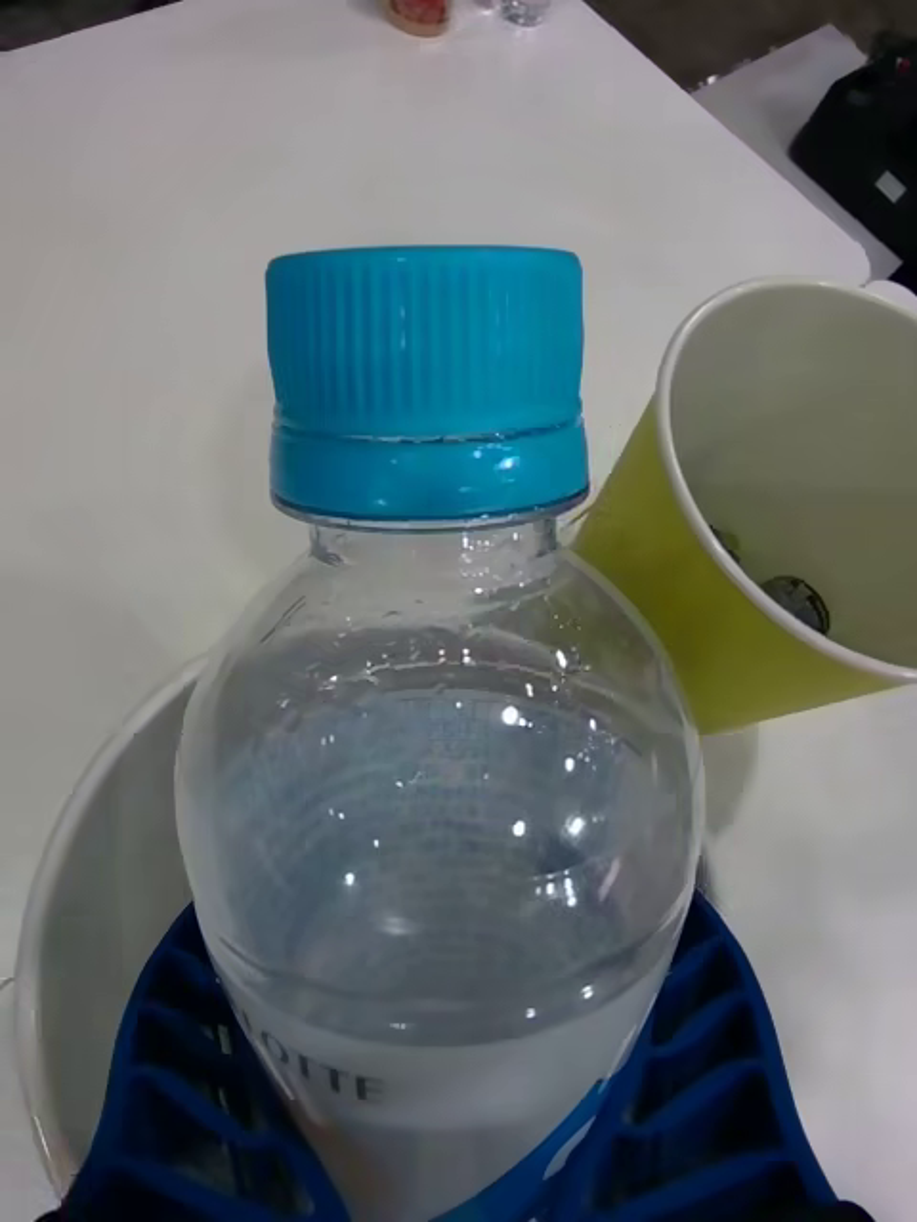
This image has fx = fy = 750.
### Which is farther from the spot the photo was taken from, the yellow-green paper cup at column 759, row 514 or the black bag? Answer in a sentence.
Between the black bag and the yellow-green paper cup at column 759, row 514, the one that lies farther from the camera is the black bag.

